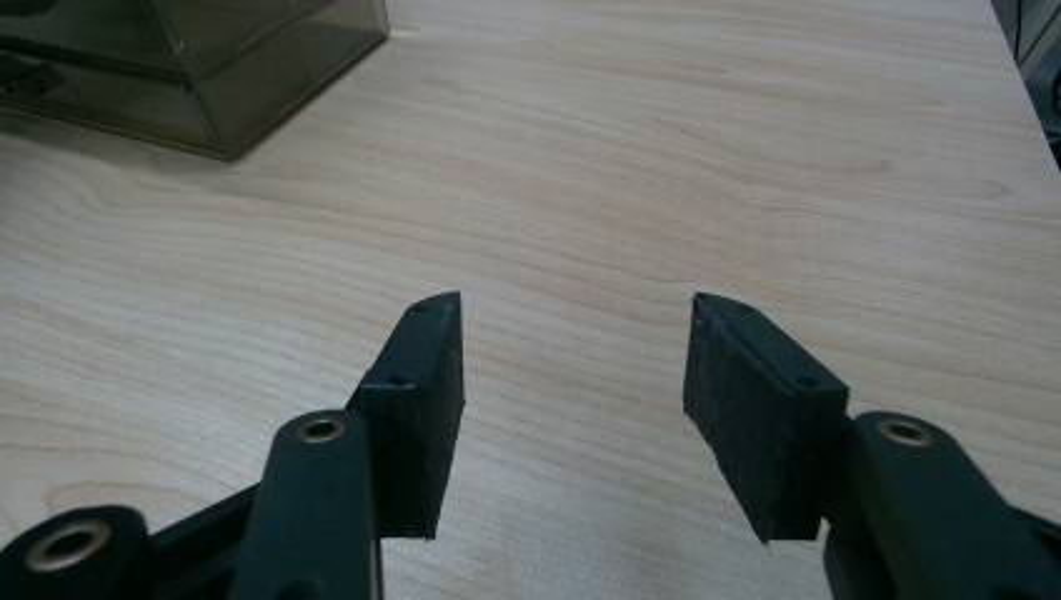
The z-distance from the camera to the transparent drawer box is 8.0 inches.
